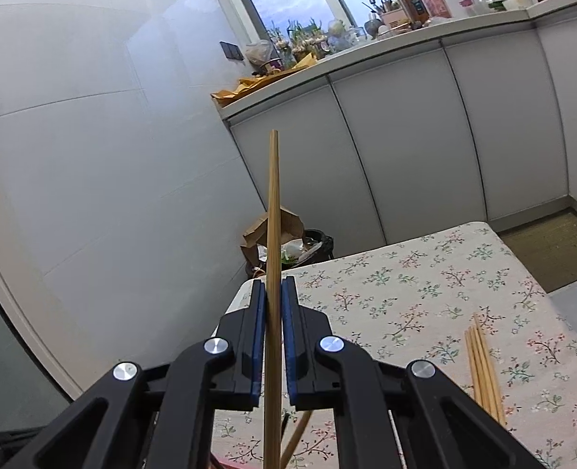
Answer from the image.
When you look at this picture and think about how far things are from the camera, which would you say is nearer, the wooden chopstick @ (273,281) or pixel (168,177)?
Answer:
the wooden chopstick @ (273,281)
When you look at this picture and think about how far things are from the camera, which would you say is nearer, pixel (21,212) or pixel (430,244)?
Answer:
pixel (21,212)
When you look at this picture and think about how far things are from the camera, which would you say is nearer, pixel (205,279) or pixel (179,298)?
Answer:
pixel (179,298)
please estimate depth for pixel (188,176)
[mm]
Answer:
774mm
